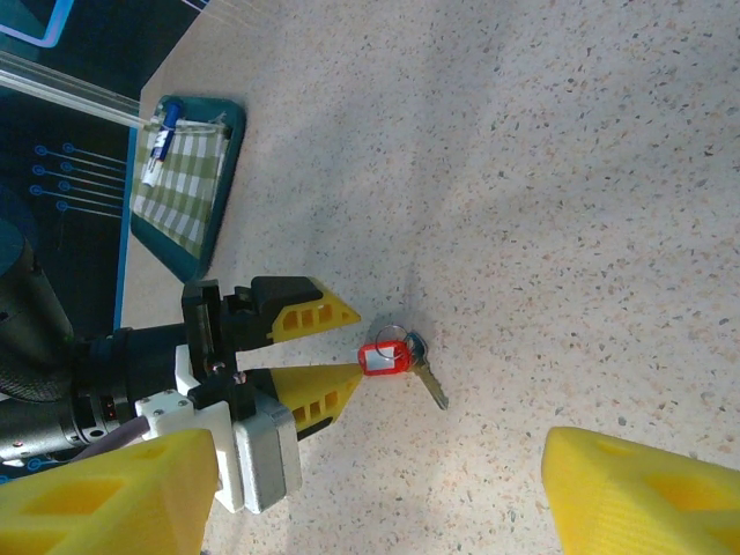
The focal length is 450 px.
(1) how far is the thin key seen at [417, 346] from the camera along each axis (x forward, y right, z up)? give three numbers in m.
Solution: 0.291, 0.030, -0.041
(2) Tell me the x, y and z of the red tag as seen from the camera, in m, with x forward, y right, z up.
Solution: 0.289, 0.015, -0.048
